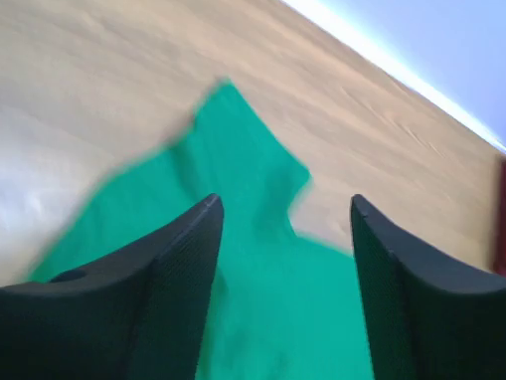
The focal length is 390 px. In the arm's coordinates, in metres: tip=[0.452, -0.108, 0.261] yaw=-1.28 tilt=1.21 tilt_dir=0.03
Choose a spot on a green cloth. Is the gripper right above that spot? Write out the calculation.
Green cloth: pixel (285, 324)
Going straight down, the gripper lands at: (140, 232)
Error right in the image ≈ 0.150 m
Error up in the image ≈ -0.089 m
Image right, in the arm's axes = (cos(yaw), sin(yaw)) = (cos(-1.28), sin(-1.28)) = (0.287, -0.958)
Image up, in the arm's axes = (-sin(yaw), cos(yaw)) = (0.958, 0.287)
Move = error right × image right + error up × image up = 0.150 × (0.287, -0.958) + (-0.089) × (0.958, 0.287) = (-0.042, -0.169) m
New position = tip + move = (0.452, -0.108) + (-0.042, -0.169) = (0.410, -0.277) m
Length of the move = √((-0.042)² + (-0.169)²) = 0.174 m
Lined up (within 0.02 m)? 0.174 ≥ 0.02, so no
